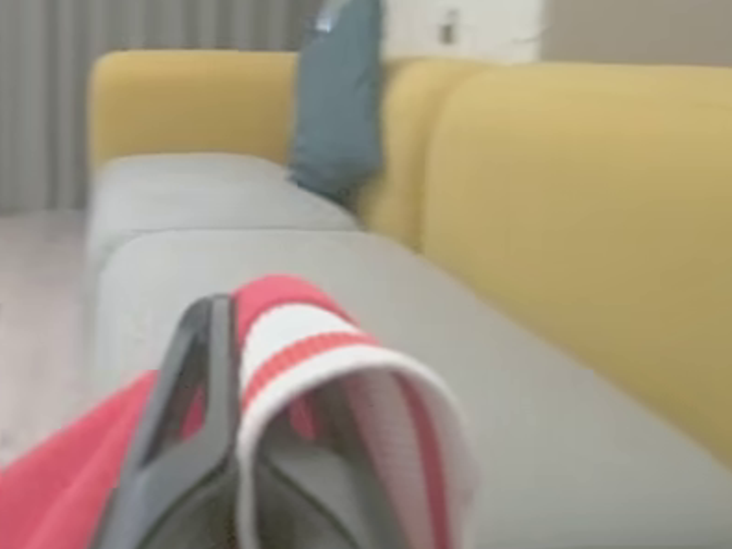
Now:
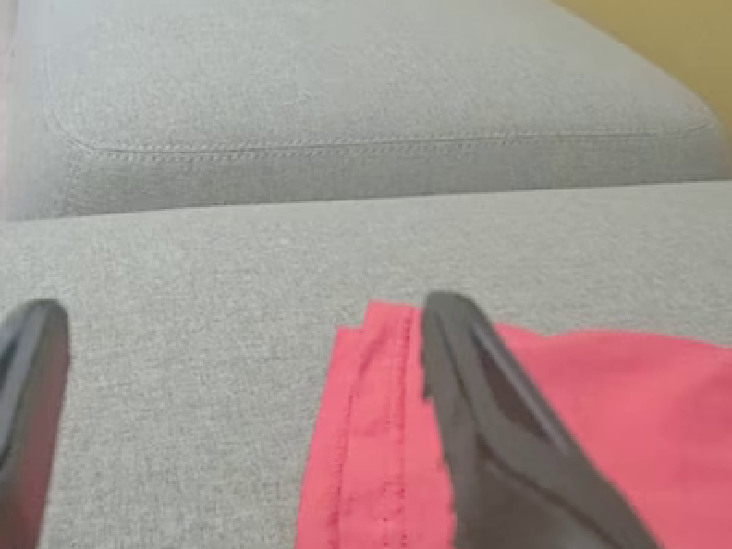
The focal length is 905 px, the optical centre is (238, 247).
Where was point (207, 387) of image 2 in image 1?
out of view
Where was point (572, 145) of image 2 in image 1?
out of view
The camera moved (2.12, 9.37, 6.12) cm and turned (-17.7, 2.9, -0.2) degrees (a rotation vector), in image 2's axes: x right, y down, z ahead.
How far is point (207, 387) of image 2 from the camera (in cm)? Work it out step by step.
Match in image 1: out of view, so can't triangulate
Estimated depth: about 32.3 cm
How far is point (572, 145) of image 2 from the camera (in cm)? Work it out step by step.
Match in image 1: out of view, so can't triangulate
Estimated depth: about 67.4 cm
